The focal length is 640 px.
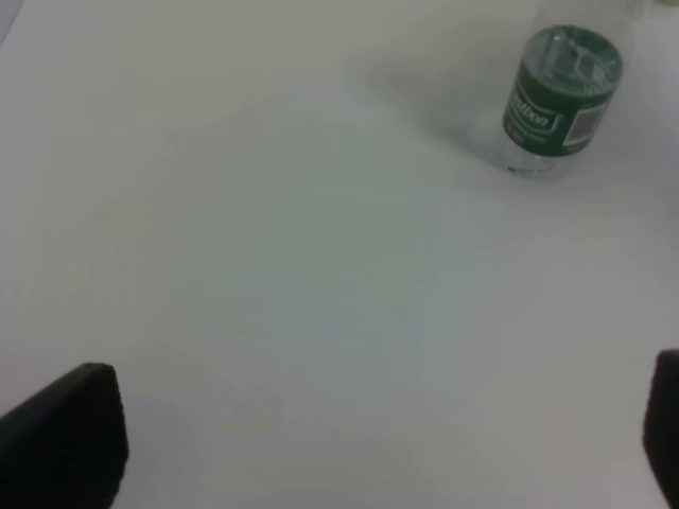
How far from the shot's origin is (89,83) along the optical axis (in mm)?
472

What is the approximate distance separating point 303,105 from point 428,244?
5.81 inches

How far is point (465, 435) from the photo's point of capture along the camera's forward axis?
31.4 centimetres

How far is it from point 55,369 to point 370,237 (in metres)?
0.187

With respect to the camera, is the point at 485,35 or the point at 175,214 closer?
the point at 175,214

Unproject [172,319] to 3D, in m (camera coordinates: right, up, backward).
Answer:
(-0.090, -0.038, -0.351)

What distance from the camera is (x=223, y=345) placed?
34.2cm

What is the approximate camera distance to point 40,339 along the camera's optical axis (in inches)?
13.42

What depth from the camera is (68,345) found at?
1.112 feet

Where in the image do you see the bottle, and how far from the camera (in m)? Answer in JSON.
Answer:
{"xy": [559, 100], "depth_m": 0.360}

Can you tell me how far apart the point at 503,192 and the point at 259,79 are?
0.198 meters

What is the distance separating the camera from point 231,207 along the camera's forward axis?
0.403 metres

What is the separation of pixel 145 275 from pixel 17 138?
0.154 metres

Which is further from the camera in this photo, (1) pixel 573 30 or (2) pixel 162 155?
(2) pixel 162 155

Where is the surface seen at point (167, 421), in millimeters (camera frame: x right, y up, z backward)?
(-83, -83, -314)

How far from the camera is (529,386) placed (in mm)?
332

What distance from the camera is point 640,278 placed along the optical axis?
0.377 meters

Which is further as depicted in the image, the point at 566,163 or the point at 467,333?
the point at 566,163
